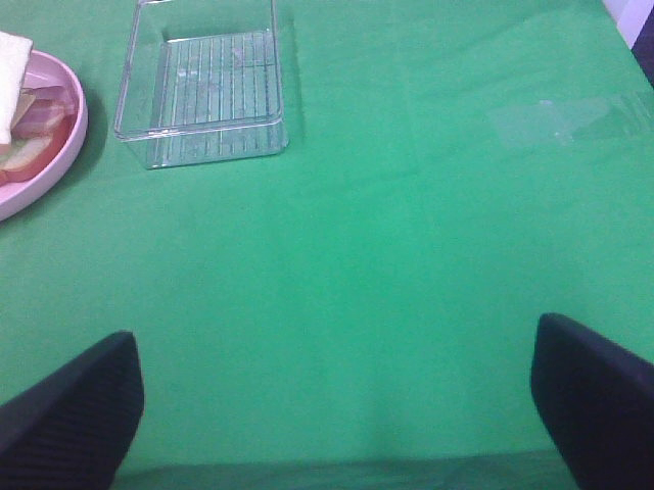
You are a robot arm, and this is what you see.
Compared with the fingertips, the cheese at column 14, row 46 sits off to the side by 24.1 centimeters left.
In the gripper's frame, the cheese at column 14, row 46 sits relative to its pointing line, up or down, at 6.0 centimeters up.
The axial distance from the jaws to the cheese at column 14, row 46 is 33.7 centimeters.
